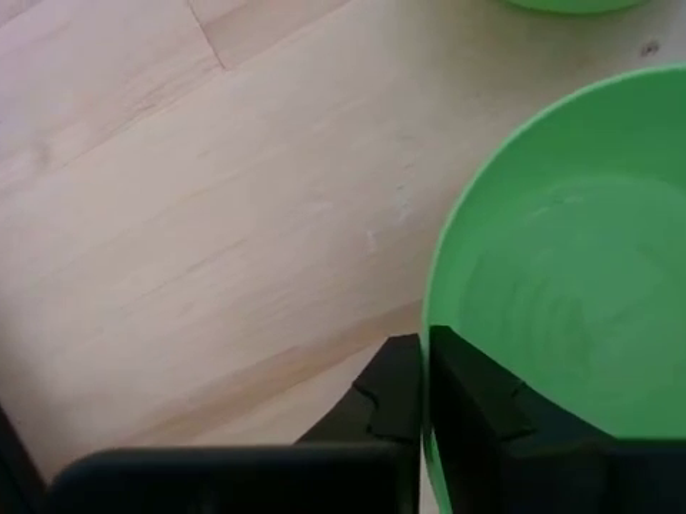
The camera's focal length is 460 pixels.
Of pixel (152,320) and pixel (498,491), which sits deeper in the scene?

Pixel (152,320)

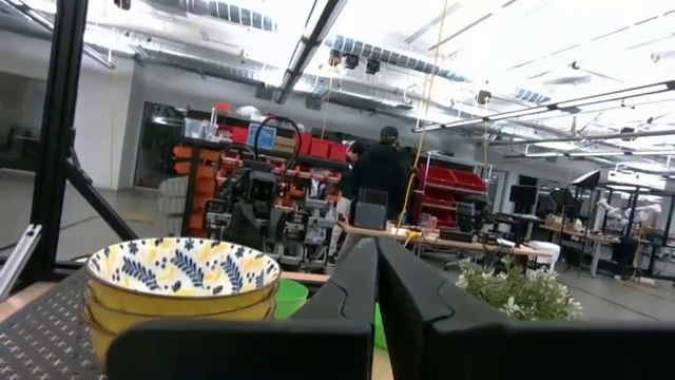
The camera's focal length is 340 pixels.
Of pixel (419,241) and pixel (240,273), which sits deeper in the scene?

Pixel (419,241)

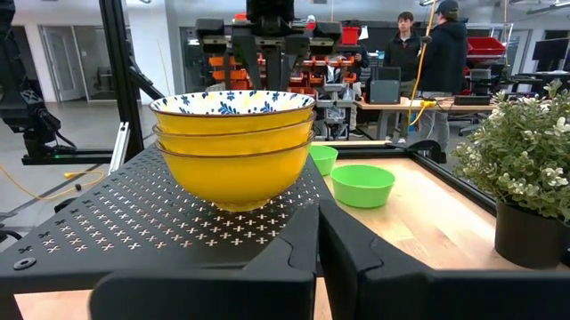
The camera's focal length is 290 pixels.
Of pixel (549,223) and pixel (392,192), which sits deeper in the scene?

Pixel (392,192)

